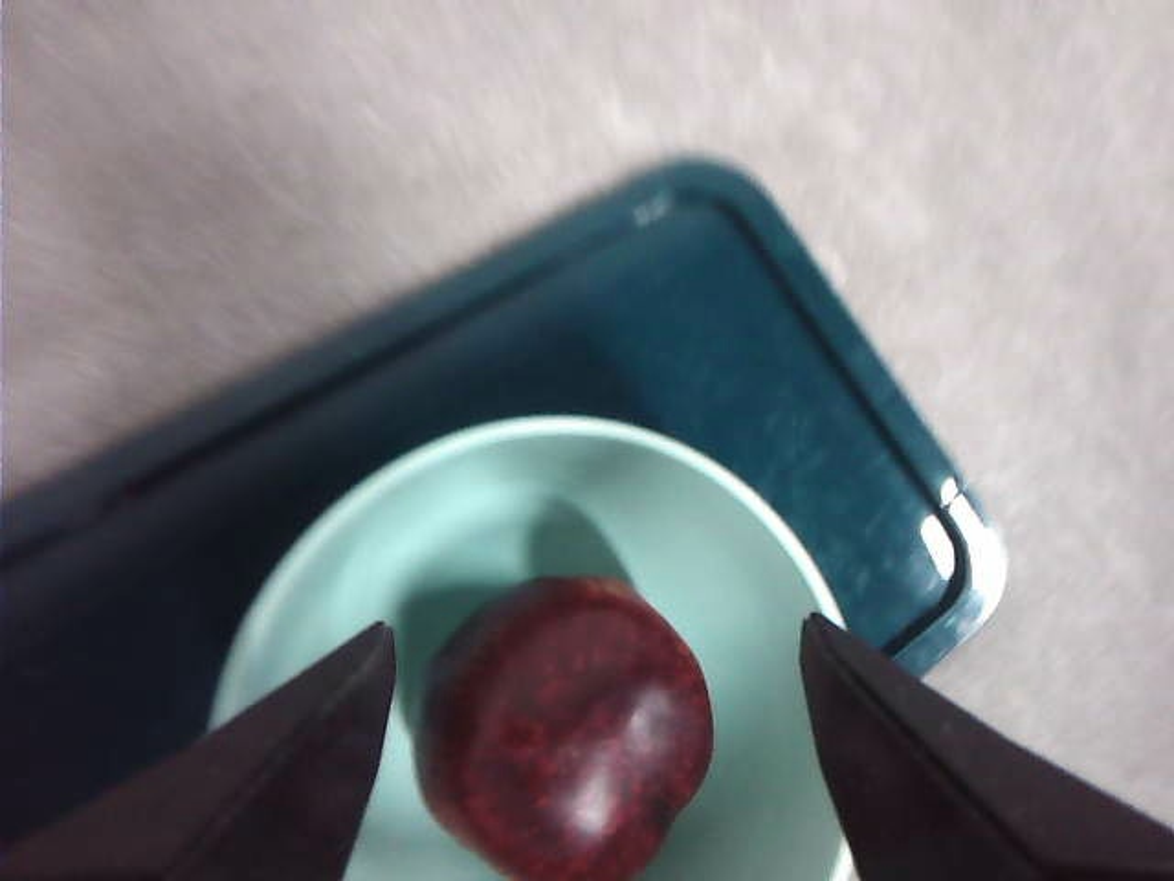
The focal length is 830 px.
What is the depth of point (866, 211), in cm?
26.8
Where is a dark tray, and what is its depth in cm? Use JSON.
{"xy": [670, 311], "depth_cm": 23.9}
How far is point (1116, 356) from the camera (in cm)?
28.0
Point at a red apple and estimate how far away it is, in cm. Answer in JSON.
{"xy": [564, 738], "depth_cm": 15.3}
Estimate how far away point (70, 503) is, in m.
0.19
